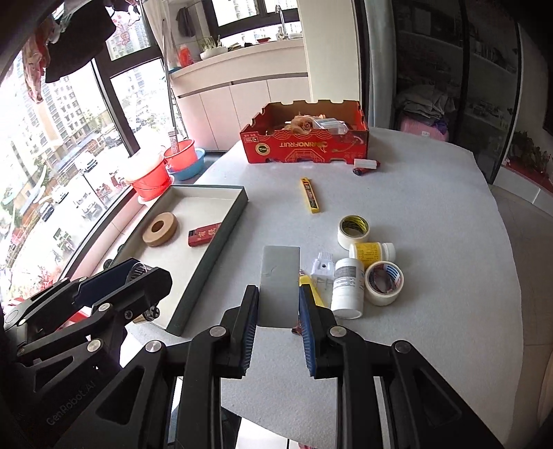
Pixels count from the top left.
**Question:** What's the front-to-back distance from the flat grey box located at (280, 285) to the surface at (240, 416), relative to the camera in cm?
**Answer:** 6.3

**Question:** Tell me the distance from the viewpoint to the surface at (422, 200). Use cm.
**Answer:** 34.9

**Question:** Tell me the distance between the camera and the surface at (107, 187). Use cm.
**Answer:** 123.4

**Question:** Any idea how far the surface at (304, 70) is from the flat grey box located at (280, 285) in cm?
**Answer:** 126.0

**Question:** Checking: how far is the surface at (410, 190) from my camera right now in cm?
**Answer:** 37.3

